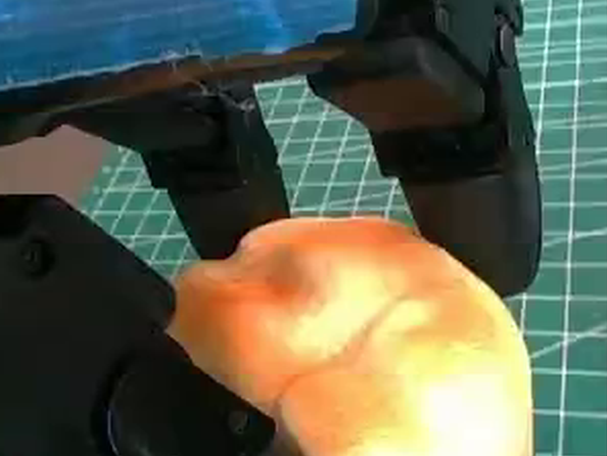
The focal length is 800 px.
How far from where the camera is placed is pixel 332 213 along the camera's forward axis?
0.751ft

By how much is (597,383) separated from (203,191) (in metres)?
0.091

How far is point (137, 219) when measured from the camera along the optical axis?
24.8 cm

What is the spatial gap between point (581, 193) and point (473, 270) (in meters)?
0.082

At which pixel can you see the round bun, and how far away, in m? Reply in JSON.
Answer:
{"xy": [372, 446], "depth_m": 0.116}

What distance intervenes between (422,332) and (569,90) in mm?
130

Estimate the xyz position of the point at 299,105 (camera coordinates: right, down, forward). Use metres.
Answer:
(-0.001, -0.041, 0.265)

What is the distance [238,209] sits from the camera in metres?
0.145

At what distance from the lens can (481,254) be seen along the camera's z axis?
0.437ft

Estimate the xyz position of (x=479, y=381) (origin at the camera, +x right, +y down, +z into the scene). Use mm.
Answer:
(27, 24, 126)

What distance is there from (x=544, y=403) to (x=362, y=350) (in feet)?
0.200

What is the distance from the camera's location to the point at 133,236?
0.798ft

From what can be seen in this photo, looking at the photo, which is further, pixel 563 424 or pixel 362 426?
pixel 563 424

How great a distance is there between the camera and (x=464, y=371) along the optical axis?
12.5cm

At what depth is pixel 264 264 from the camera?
13.3cm

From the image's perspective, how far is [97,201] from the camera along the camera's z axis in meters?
0.260
